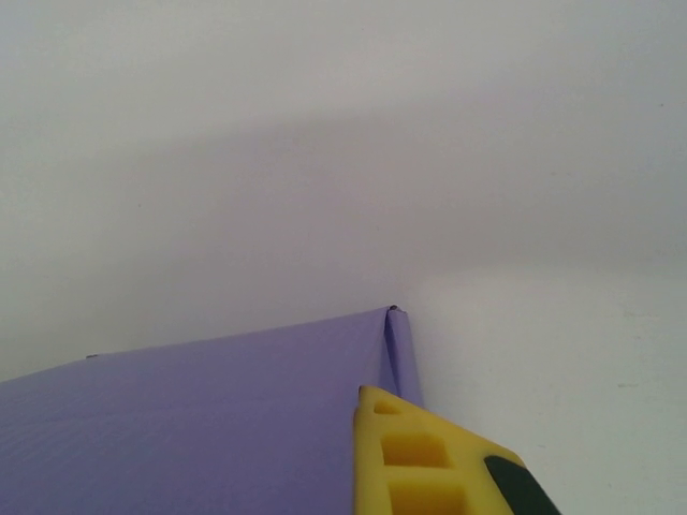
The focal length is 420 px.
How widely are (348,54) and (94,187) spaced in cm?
17.8

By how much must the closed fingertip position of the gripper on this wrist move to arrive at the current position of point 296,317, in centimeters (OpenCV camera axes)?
(-2.7, -0.4, 12.7)

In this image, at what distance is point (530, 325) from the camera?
7.85 inches

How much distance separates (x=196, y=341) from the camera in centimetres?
22.9

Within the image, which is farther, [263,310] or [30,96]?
[30,96]

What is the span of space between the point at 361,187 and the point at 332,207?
19mm

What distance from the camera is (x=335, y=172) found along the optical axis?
234 mm

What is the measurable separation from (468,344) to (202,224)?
160 millimetres

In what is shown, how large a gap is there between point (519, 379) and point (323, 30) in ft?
0.742

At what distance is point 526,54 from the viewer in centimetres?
22.9

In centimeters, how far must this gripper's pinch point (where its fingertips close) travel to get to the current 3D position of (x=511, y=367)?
13.0

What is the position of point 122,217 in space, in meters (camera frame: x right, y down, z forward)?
(-0.136, -0.024, 0.253)

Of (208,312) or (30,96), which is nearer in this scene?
(208,312)

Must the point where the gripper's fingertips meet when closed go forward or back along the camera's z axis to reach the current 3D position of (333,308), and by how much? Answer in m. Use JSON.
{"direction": "forward", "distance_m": 0.125}

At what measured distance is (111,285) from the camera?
0.803ft

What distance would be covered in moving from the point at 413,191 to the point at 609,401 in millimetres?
135

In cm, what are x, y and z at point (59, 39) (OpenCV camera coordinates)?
(-20.3, -15.4, 29.4)

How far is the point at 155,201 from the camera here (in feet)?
0.825

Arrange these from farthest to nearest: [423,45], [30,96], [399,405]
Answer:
[30,96]
[423,45]
[399,405]

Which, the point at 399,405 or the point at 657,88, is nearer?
the point at 399,405

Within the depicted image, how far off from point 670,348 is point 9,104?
0.421 metres

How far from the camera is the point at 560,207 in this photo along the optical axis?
8.20 inches

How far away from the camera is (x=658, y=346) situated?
0.188 metres

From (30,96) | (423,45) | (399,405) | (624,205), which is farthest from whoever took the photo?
(30,96)

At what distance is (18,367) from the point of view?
0.804 ft

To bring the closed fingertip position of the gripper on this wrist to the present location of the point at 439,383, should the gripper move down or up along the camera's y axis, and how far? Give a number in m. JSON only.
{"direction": "down", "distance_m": 0.025}

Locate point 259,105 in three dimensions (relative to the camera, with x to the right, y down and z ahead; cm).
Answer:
(-5.2, -9.1, 25.2)
